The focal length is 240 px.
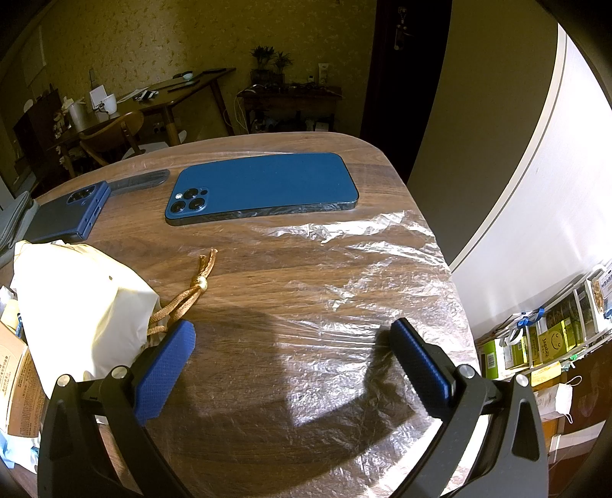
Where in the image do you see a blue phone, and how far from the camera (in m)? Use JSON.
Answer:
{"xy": [264, 186], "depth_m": 0.167}

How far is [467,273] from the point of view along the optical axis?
1.253 ft

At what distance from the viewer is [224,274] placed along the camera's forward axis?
13.1cm

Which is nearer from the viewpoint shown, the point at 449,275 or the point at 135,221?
the point at 449,275

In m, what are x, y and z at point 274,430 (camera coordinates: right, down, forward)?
(-0.009, 0.076, 0.084)

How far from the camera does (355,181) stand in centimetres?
18.1

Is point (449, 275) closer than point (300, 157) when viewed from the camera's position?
Yes

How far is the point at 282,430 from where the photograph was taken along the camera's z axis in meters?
0.08

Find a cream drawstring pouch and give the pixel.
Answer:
(80,307)

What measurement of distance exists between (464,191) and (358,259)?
36.5 centimetres

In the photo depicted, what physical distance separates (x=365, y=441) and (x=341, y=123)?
1.67 m

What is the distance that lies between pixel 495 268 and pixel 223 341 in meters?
0.51

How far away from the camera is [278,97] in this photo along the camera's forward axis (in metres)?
1.13

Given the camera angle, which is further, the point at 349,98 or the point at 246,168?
the point at 349,98

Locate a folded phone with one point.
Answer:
(69, 215)

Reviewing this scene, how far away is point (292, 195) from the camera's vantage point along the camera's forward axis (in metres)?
0.16

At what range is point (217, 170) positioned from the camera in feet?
0.59

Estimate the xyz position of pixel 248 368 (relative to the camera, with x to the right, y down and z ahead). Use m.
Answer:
(-0.022, 0.052, 0.101)

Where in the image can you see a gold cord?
(191, 295)

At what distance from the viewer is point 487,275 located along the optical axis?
37.3 centimetres

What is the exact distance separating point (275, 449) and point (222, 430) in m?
0.03
